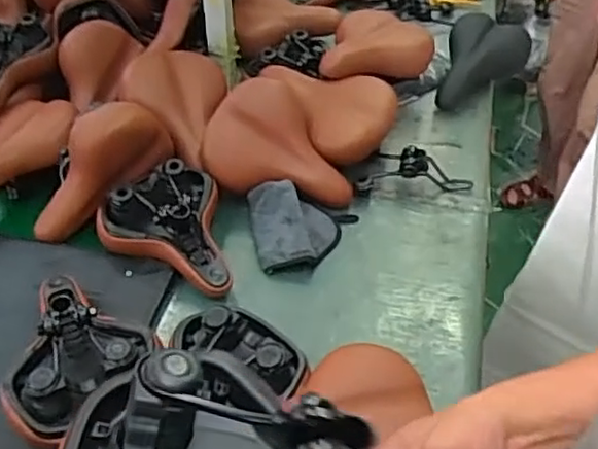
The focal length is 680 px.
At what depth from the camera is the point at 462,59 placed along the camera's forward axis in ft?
4.328

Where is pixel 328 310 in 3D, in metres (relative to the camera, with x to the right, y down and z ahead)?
(0.042, 0.122, 0.964)

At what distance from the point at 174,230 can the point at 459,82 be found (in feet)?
2.134

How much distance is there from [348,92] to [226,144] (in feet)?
0.816

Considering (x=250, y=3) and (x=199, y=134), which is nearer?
(x=199, y=134)

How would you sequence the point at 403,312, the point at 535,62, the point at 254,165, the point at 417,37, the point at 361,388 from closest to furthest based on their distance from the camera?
the point at 361,388 < the point at 403,312 < the point at 254,165 < the point at 417,37 < the point at 535,62

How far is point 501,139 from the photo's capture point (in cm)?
235.9

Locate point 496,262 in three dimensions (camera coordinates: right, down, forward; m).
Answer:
(0.564, 0.107, 1.950)

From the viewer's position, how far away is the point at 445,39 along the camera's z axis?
1.461 meters

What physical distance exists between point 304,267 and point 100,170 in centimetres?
34.5

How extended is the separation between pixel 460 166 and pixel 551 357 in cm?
37.9

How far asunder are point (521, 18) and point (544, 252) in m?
1.079

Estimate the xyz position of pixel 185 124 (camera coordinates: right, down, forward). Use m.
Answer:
(-0.188, -0.167, 1.126)

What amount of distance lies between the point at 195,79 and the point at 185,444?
0.875 meters

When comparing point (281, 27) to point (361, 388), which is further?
point (281, 27)

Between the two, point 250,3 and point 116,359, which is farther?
point 250,3

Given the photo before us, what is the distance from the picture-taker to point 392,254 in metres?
1.036

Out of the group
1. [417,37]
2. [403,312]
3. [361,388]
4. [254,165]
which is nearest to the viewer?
[361,388]

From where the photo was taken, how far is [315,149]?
1.101 m

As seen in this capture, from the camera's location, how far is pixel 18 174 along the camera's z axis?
3.585 feet

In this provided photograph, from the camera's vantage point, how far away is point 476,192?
112.9cm

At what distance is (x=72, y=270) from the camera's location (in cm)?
100.2

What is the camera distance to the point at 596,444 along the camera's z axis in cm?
31.6
